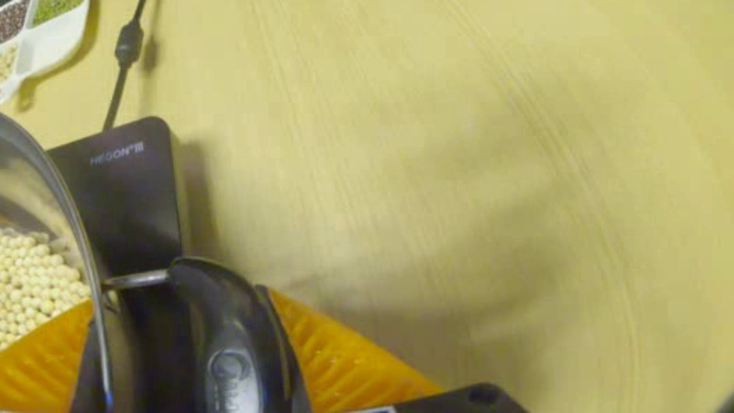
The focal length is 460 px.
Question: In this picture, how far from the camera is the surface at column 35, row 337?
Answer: About 95 mm.

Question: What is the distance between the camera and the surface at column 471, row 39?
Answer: About 279 mm.

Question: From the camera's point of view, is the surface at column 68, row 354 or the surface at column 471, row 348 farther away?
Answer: The surface at column 471, row 348.

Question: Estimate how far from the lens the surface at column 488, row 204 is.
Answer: About 238 mm.

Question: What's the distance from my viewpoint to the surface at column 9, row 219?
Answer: About 170 mm.

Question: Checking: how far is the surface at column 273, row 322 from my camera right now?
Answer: About 120 mm.

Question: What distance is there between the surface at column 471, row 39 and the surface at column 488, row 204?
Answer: About 127 mm.

